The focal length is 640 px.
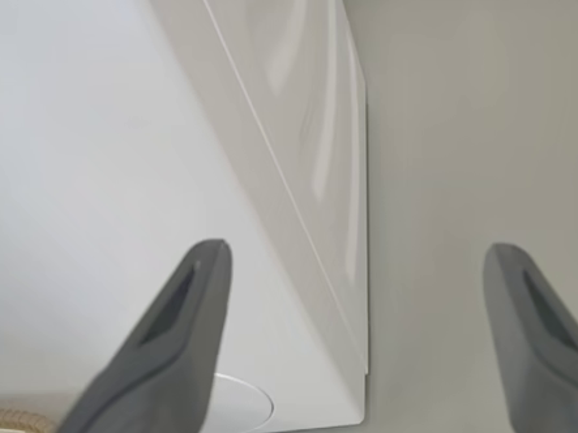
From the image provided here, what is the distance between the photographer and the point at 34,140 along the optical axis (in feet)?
0.88

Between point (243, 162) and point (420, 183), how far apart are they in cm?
33.6

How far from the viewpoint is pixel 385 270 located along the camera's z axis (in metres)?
0.54

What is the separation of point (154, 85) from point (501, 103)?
461 mm

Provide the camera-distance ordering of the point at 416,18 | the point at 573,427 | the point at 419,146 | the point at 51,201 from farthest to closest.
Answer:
the point at 416,18 > the point at 419,146 > the point at 51,201 > the point at 573,427

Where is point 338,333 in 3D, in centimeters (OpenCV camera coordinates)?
(3.2, 7.2, 40.8)

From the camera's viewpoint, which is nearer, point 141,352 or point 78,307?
point 141,352

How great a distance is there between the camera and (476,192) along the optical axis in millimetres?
559

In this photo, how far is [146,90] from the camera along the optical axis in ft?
0.80

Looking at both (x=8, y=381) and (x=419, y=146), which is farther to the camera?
(x=419, y=146)

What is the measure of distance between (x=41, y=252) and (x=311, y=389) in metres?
0.19

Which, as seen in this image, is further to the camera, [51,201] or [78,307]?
[78,307]

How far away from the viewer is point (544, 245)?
1.639 ft

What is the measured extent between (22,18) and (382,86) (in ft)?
1.69

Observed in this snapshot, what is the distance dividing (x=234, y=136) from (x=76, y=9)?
3.36 inches

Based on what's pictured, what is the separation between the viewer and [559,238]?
0.50 meters

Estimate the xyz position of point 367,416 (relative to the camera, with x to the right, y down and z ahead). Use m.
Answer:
(0.056, 0.141, 0.467)

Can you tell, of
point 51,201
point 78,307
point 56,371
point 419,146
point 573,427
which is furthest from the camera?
point 419,146

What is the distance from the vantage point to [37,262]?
333mm

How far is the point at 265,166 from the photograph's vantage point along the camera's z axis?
0.32 metres

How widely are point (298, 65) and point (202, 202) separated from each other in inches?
5.89

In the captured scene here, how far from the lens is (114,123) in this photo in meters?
0.26

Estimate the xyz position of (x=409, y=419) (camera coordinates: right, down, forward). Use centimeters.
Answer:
(8.4, 14.0, 45.5)
